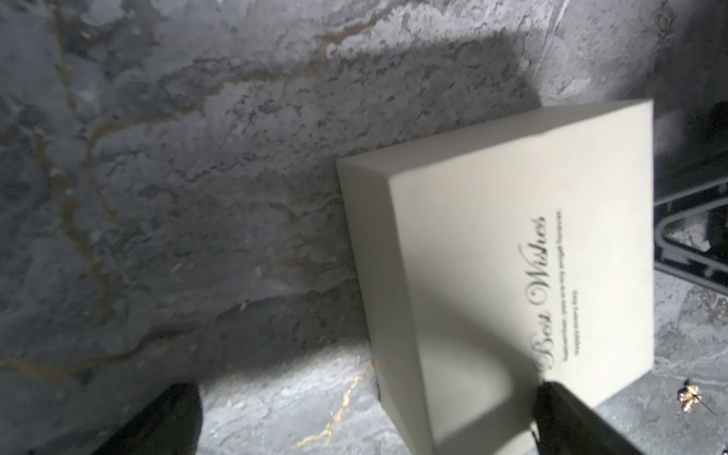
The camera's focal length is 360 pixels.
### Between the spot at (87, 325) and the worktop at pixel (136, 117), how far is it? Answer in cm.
Just about 4.8 cm.

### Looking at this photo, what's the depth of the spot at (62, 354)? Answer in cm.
Its depth is about 8.9 cm.

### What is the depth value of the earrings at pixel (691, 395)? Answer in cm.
19.7 cm.

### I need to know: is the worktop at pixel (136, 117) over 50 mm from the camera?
yes

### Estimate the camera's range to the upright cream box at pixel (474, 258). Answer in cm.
It's 8.1 cm away.

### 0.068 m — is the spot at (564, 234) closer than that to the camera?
no

